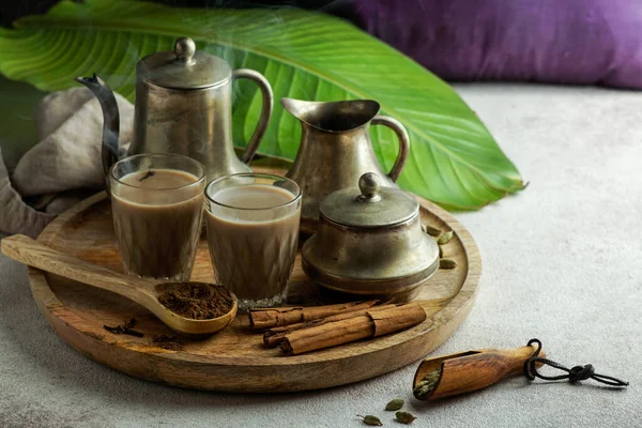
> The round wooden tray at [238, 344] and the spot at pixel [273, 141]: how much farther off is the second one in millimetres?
About 317 mm.
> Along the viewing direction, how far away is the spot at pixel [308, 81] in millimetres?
About 1267 mm.
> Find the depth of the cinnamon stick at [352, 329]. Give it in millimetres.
About 934 mm.
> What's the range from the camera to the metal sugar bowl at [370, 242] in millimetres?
About 959 mm.
